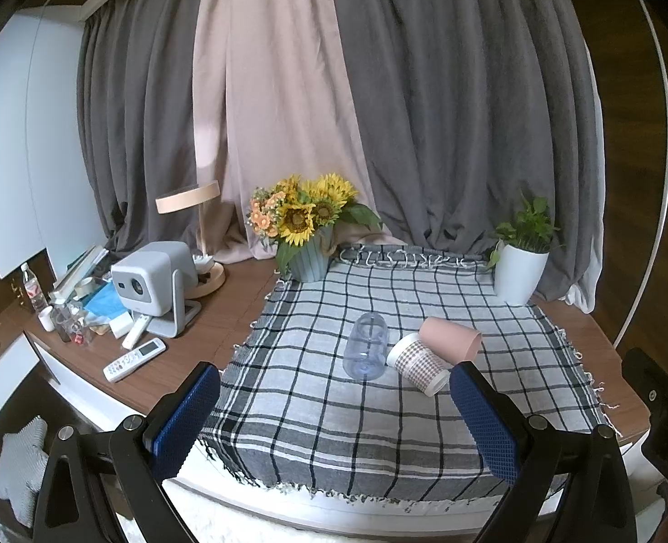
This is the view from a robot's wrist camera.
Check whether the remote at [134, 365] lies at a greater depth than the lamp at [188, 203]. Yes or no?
No
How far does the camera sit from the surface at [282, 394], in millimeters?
Its depth is about 419 millimeters.
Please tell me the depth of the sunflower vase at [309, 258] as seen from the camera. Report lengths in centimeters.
Close to 70.2 centimeters.
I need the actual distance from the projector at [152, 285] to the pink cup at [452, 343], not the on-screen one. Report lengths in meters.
Roughly 0.572 meters in a straight line.
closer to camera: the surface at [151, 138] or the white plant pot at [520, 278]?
The white plant pot at [520, 278] is nearer the lens.
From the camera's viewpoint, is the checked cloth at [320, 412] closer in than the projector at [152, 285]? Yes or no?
Yes
